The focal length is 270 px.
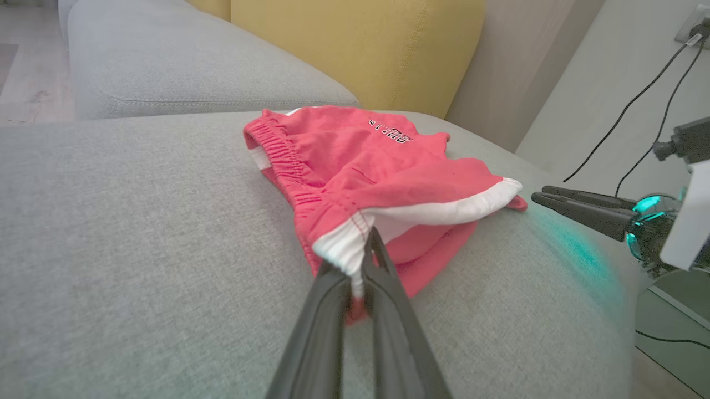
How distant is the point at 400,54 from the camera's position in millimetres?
654

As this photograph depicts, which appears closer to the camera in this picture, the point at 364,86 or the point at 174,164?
the point at 174,164

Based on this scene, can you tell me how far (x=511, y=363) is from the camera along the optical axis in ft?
0.525

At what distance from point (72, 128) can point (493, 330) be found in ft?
1.211

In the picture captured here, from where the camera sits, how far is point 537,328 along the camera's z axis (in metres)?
0.187

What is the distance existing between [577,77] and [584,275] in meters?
0.905

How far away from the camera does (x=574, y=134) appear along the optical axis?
886 mm

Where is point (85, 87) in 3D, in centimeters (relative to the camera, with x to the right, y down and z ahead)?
(-43.0, -19.8, 40.8)

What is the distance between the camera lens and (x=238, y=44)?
2.291 ft

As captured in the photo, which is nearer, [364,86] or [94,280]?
[94,280]

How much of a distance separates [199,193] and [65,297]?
0.090 meters

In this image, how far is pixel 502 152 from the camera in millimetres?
551

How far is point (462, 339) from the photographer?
0.522 ft

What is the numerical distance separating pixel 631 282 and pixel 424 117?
0.460m

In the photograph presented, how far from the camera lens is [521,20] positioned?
2.314ft

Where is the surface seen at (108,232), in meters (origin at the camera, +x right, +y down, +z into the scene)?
(-0.134, 0.011, 0.143)

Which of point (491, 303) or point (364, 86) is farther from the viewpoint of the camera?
point (364, 86)
